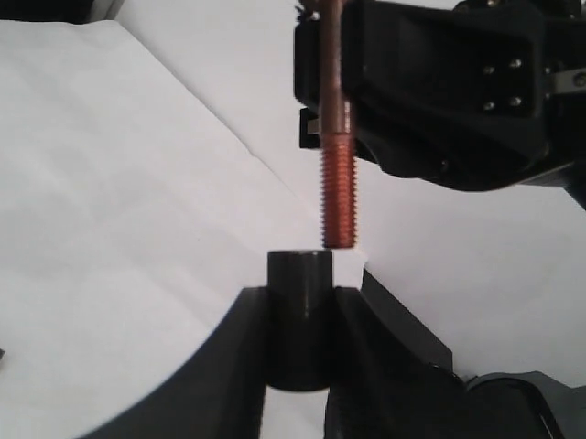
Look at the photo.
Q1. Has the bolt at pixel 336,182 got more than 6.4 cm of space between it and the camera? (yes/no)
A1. Yes

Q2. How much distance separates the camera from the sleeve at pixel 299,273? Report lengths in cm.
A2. 11.1 cm

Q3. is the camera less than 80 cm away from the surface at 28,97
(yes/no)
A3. Yes

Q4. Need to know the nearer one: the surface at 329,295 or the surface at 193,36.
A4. The surface at 329,295

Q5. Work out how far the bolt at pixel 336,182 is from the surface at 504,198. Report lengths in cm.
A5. 60.4 cm

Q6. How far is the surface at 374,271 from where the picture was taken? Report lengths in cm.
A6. 75.5 cm

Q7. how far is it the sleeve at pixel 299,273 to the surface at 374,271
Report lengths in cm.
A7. 66.6 cm

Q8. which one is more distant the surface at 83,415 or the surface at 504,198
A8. The surface at 504,198

